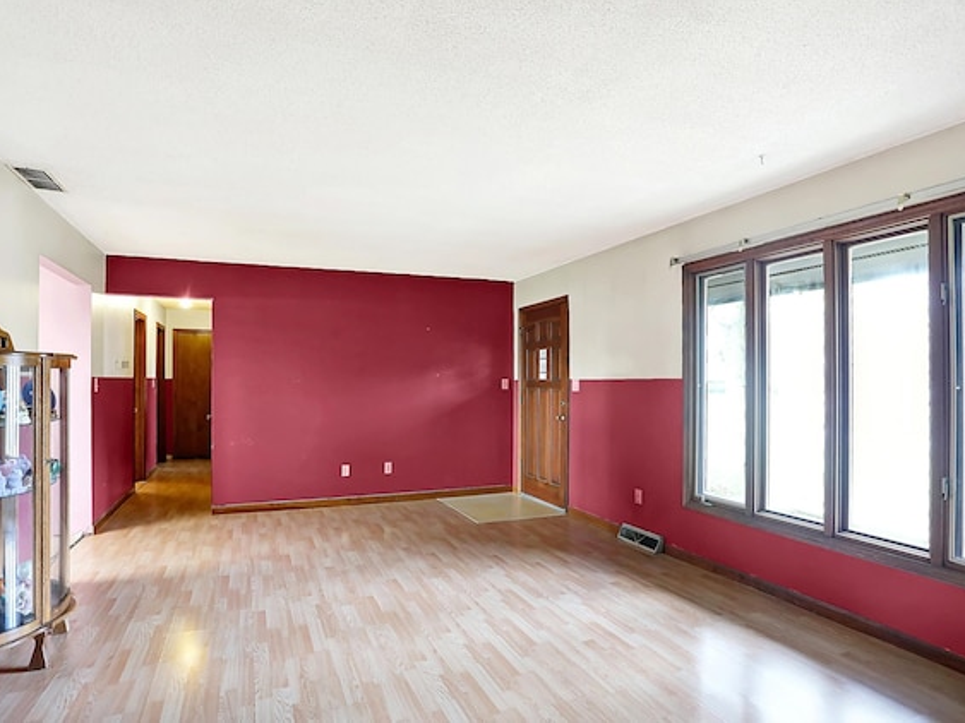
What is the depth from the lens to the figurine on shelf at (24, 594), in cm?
268.0
